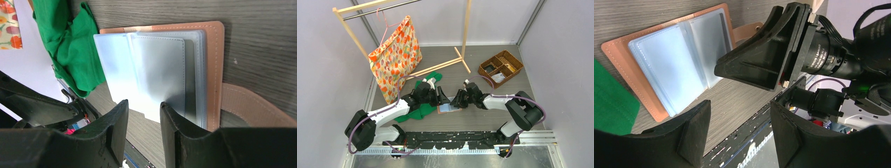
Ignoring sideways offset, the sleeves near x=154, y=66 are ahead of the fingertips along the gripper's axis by 1.8 cm.
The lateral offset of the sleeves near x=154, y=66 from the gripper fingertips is 1.0 cm right.
